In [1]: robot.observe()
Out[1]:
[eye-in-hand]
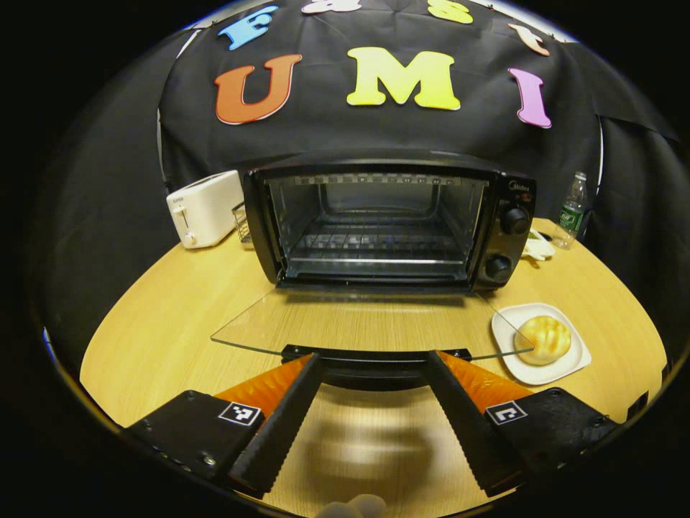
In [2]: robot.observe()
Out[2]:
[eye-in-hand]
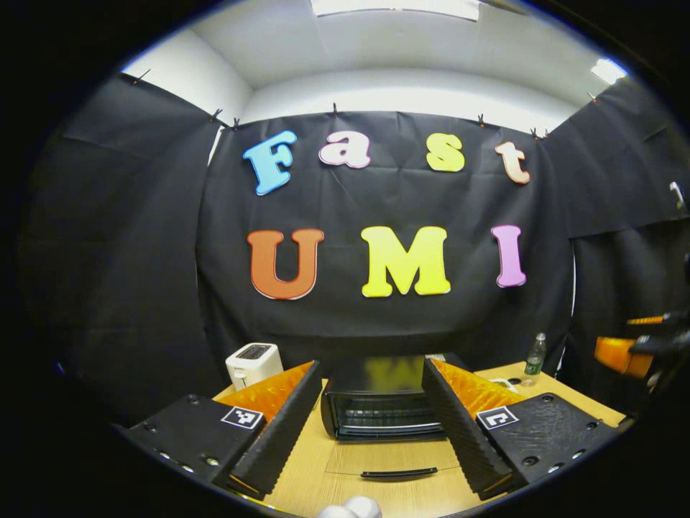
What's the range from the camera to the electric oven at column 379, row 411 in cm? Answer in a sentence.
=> Seen from the camera, the electric oven at column 379, row 411 lies at a depth of 44.3 cm.
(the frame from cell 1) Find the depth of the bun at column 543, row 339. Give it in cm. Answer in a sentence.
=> The camera is separated from the bun at column 543, row 339 by 15.8 cm.
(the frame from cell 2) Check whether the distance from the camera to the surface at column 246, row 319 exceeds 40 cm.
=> yes
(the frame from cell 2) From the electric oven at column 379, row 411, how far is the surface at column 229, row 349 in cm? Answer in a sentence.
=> The direct distance between the electric oven at column 379, row 411 and the surface at column 229, row 349 works out to 69.1 cm.
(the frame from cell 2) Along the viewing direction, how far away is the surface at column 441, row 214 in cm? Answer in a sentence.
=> From where the picture was taken, the surface at column 441, row 214 is about 81.7 cm away.
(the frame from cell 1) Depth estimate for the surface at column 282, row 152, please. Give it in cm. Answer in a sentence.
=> The surface at column 282, row 152 sits 57.4 cm from the camera.
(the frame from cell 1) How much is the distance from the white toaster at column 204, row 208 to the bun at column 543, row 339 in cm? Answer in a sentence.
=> The white toaster at column 204, row 208 and the bun at column 543, row 339 are 60.8 cm apart.
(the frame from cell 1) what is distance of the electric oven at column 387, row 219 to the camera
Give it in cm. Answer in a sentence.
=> The distance from the camera to the electric oven at column 387, row 219 comes out to 41.3 cm.
